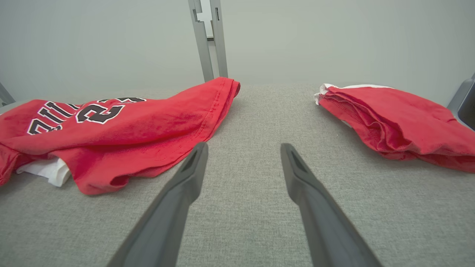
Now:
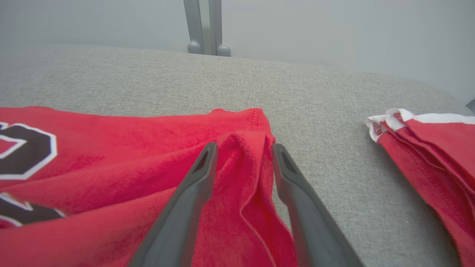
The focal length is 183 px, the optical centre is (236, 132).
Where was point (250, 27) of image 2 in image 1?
[248, 73]
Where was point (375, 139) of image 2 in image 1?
[318, 103]
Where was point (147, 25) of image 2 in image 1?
[176, 80]
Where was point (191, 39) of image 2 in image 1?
hidden
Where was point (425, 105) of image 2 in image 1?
hidden
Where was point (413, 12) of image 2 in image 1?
[366, 44]
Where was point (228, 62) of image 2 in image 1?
hidden
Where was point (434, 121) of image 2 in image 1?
[348, 87]
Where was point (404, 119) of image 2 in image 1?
[327, 87]
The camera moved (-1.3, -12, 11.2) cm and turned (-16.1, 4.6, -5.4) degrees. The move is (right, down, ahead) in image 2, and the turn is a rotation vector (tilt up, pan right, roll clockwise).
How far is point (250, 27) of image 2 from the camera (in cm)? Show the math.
Match in image 1: (248, 73)
Lens distortion: small
Without the rotation = (248, 73) rotated by (16.1, -4.6, 5.4) degrees = (243, 10)
Disparity in y = 10 − 27 = -17 px
Pixels from centre = 10 − 132 = -122 px
Depth = (focal length × move down − pixels from centre × move ahead) / disparity = (183 × (-12) − (-122) × 11.2) / (-17) = (-2196 − (-1366.4)) / (-17) = -829.6 / (-17) = 48.8 cm
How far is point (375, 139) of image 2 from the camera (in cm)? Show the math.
Match in image 1: (318, 103)
Lens distortion: small
Without the rotation = (318, 103) rotated by (16.1, -4.6, 5.4) degrees = (312, 56)
Disparity in y = 56 − 139 = -83 px
Pixels from centre = 56 − 132 = -76 px
Depth = (focal length × move down − pixels from centre × move ahead) / disparity = (183 × (-12) − (-76) × 11.2) / (-83) = (-2196 − (-851.2)) / (-83) = -1344.8 / (-83) = 16.2 cm
